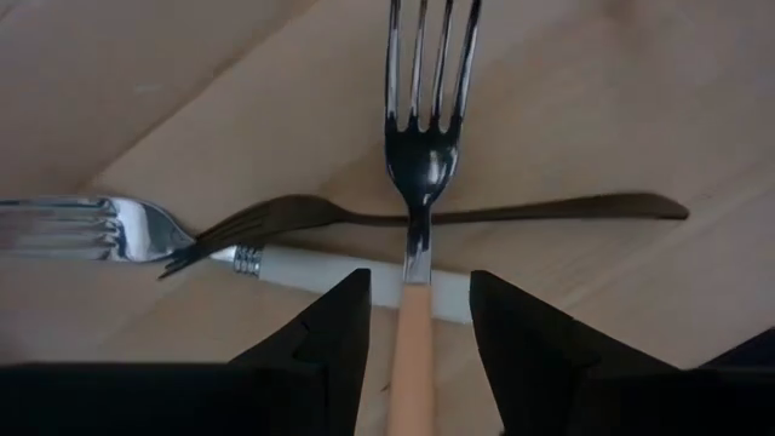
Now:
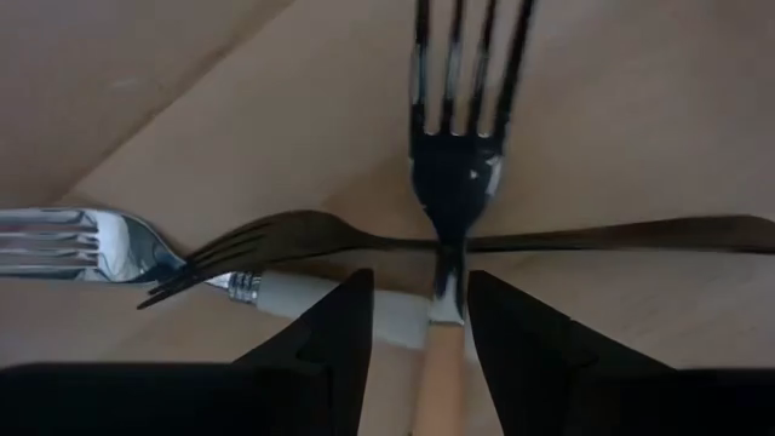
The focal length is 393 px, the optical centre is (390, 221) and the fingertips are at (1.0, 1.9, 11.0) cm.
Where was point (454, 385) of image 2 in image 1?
[427, 345]
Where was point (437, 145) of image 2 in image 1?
[406, 140]
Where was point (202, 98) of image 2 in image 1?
[212, 101]
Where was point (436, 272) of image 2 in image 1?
[408, 242]
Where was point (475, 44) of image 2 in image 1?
[433, 60]
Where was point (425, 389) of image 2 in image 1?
[401, 342]
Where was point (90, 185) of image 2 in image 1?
[109, 176]
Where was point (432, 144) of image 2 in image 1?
[402, 139]
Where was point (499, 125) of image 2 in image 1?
[454, 123]
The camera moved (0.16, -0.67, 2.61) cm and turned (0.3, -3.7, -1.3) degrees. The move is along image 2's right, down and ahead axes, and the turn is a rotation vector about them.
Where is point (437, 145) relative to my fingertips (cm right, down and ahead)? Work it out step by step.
Match in image 1: (406, 140)
Lens distortion: small
Without the rotation = (406, 140) rotated by (-0.3, 3.7, 1.3) degrees = (433, 142)
Parallax in x = 433 - 437 = -4 px, too small to triangulate
Estimated depth ≈ 10.1 cm
Right of the camera = (x - centre x) * depth / focal length = (437 - 390) * 10.1 / 393 = 1.2 cm
Down from the camera = (y - centre y) * depth / focal length = (145 - 221) * 10.1 / 393 = -2.0 cm
From the fingertips = (right, down, depth) - fingertips = (1.2, -2.0, 10.1) - (1.0, 1.9, 11.0) = (0.2, -3.9, -0.9) cm
Would closing now pinch that exact spot? no
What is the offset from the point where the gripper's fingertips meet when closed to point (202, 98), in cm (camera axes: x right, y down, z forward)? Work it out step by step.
Match in image 1: (212, 101)
Lens distortion: small
Without the rotation = (212, 101) rotated by (-0.3, 3.7, 1.3) degrees = (245, 103)
Parallax in x = 245 - 202 = 43 px
Pixels from centre = 245 - 390 = -145 px
Depth = (focal length * move right - pixels from centre * move ahead) / parallax = (393 * 0.16 - (-145) * 2.61) / 43 = (62.88 - (-378.45)) / 43 = 441.33 / 43 = 10.3 cm
Right of the camera = (x - centre x) * depth / focal length = (202 - 390) * 10.3 / 393 = -4.9 cm
Down from the camera = (y - centre y) * depth / focal length = (98 - 221) * 10.3 / 393 = -3.2 cm
From the fingertips = (right, down, depth) - fingertips = (-4.9, -3.2, 10.3) - (1.0, 1.9, 11.0) = (-5.9, -5.1, -0.7) cm
Would closing now pinch that exact spot? no
